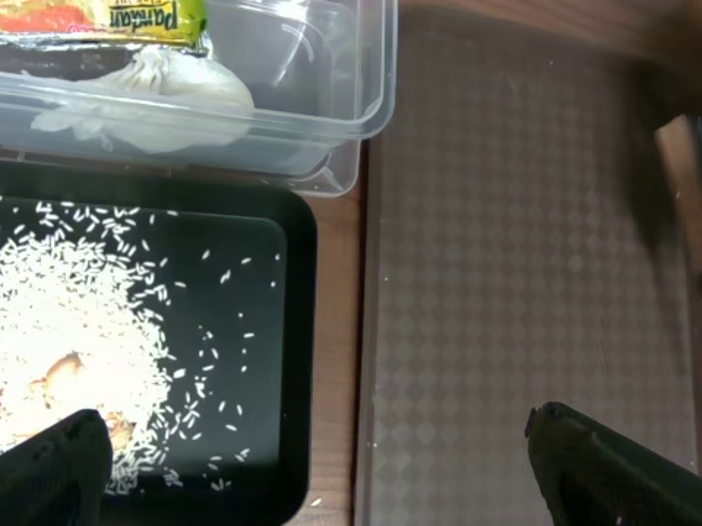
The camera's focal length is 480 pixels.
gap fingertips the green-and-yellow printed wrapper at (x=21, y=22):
292 mm
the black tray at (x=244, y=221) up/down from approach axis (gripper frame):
37 mm down
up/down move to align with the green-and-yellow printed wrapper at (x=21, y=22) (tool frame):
78 mm up
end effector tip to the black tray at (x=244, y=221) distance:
223 mm
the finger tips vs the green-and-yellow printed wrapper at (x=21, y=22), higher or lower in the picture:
lower
